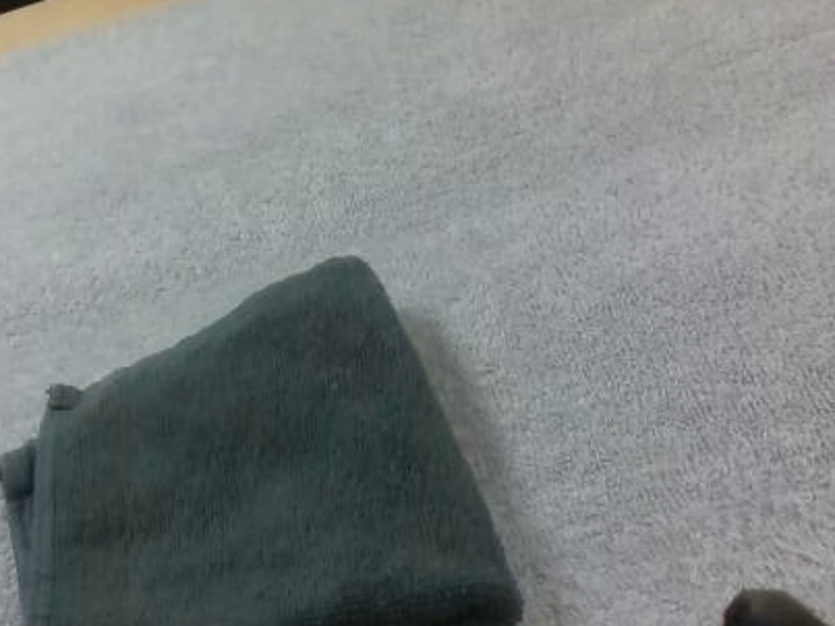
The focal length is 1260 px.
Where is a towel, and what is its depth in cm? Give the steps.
Pixel: (262, 488)
Edge pixels: (22, 616), (448, 431)
Size in pixels = sqrt((448 - 22)^2 + (616 - 431)^2) = 464 px
Physical size ≈ 15.4 cm
Depth = focal length * physical size / size in pixels = 1260 * 15.4 / 464 = 41.8 cm
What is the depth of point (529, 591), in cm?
39.7
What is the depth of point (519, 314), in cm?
48.4
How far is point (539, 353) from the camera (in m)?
0.467
